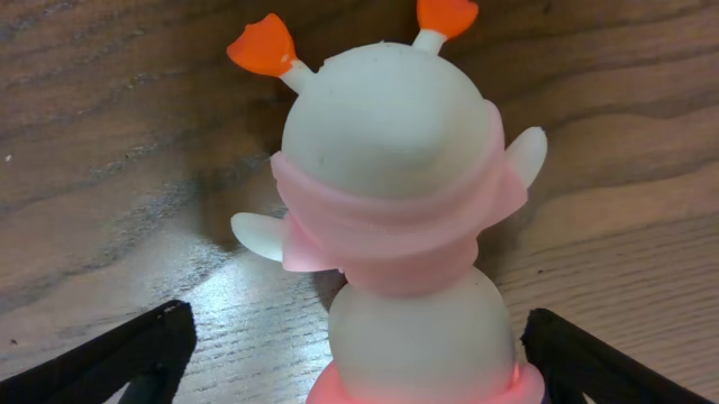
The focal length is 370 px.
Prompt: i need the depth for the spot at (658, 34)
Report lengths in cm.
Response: 10.9 cm.

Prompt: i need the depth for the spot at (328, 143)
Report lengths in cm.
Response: 8.6 cm.

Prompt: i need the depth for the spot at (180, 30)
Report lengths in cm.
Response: 9.7 cm.

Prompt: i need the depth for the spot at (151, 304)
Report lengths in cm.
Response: 12.0 cm.

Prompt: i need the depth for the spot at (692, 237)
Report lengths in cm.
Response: 13.2 cm.

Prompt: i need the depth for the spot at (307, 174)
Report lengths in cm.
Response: 8.9 cm.

